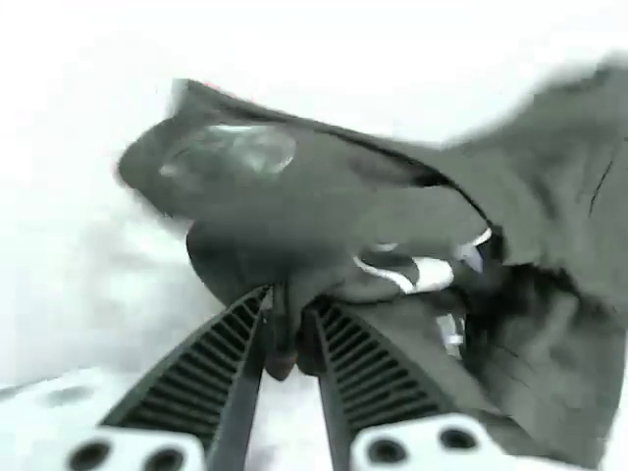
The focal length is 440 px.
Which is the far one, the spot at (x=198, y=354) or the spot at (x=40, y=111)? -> spot at (x=40, y=111)
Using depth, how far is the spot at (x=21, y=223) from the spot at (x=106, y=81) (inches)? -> 4.4
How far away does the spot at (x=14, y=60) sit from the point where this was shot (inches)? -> 12.0
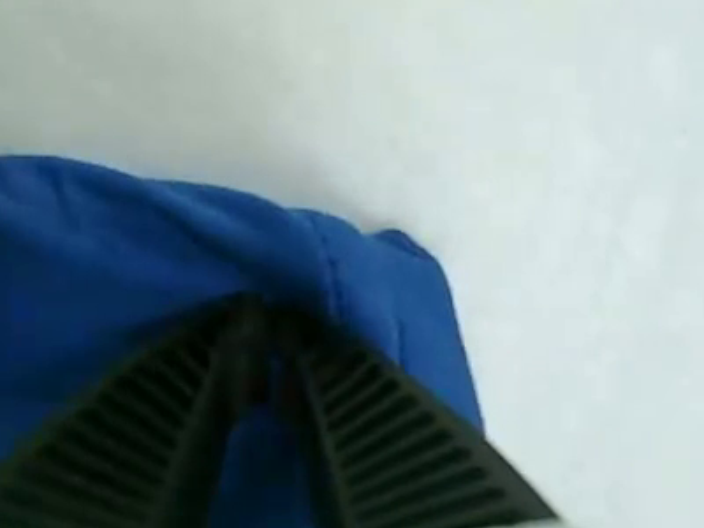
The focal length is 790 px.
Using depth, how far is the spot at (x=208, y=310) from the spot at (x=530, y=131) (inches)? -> 2.3
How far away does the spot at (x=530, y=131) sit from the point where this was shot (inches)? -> 5.0
